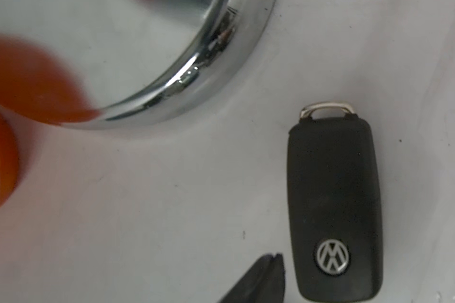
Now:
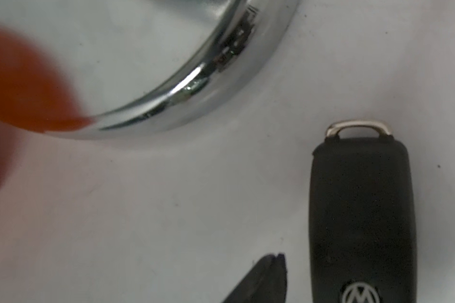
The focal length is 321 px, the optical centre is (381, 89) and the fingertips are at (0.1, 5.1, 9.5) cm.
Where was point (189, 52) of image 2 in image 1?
[180, 50]
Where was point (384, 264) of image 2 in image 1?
[351, 222]
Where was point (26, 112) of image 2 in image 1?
[44, 108]
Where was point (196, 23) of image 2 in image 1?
[186, 25]
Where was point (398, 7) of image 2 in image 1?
[360, 4]
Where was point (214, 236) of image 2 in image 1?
[208, 210]
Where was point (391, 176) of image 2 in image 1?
[355, 149]
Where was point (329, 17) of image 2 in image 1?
[301, 15]
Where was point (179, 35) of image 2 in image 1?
[171, 37]
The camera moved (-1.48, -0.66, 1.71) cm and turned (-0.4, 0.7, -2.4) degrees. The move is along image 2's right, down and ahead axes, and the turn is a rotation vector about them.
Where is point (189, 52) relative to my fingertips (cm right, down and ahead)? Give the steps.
In image 1: (180, 50)
Lens distortion: small
Corrected for the turn = (180, 50) rotated by (0.4, -0.7, 2.4) degrees = (176, 39)
Shift in x = 176 - 189 = -13 px
Pixels from centre = 176 - 381 = -205 px
Depth = (focal length * move right - pixels from centre * move ahead) / shift = (321 * (-1.48) - (-205) * 1.71) / (-13) = (-475.08 - (-350.55)) / (-13) = -124.53 / (-13) = 9.6 cm
Right of the camera = (x - centre x) * depth / focal length = (189 - 381) * 9.6 / 321 = -5.7 cm
Down from the camera = (y - centre y) * depth / focal length = (52 - 89) * 9.6 / 321 = -1.1 cm
Offset = (right, down, depth) - fingertips = (-5.7, -1.1, 9.6) - (0.1, 5.1, 9.5) = (-5.8, -6.2, 0.1) cm
Would closing now pinch that exact spot? no
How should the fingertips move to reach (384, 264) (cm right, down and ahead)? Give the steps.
In image 1: (351, 222)
Lens distortion: small
Corrected for the turn = (351, 222) rotated by (0.4, -0.7, 2.4) degrees = (342, 218)
Shift in y = 218 - 264 = -46 px
Pixels from centre = 218 - 89 = 129 px
Depth = (focal length * move down - pixels from centre * move ahead) / shift = (321 * (-0.66) - 129 * 1.71) / (-46) = (-211.86 - 220.59) / (-46) = -432.45 / (-46) = 9.4 cm
Right of the camera ≈ 0.1 cm
Down from the camera ≈ 4.8 cm
Offset = (right, down, depth) - fingertips = (0.1, 4.8, 9.4) - (0.1, 5.1, 9.5) = (0.0, -0.3, -0.1) cm
Would closing now pinch that exact spot? yes
